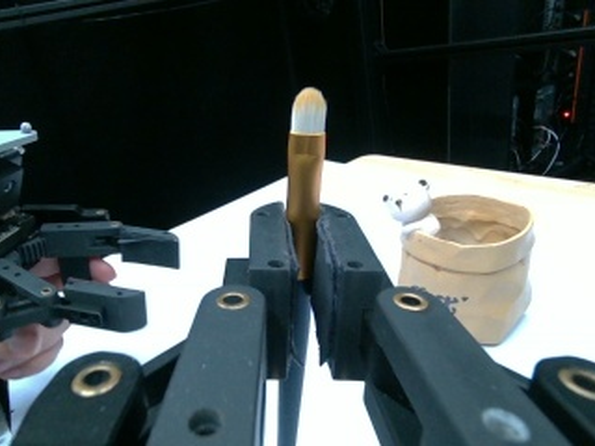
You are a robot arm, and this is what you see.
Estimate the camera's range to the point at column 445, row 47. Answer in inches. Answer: ~47.8 inches
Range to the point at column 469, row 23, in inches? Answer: ~51.3 inches
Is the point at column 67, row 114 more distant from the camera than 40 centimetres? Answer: yes
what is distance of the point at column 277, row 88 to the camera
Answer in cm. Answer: ~138.2 centimetres
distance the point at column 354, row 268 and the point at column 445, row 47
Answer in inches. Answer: ~51.9 inches
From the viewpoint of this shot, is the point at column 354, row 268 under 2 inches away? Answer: no
